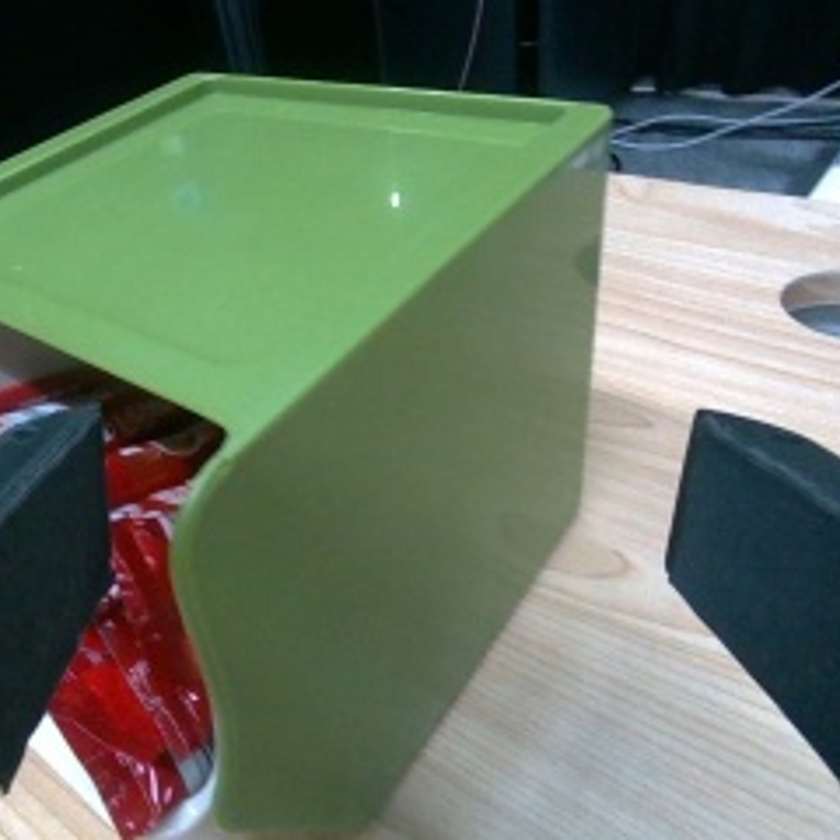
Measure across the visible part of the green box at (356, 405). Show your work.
Actual size ≈ 17.8 cm
Edges: (93, 120), (525, 588)
Size in the image = √((525 − 93)² + (588 − 120)²) = 637 px
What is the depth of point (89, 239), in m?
0.164
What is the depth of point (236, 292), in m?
0.135
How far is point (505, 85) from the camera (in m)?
1.496
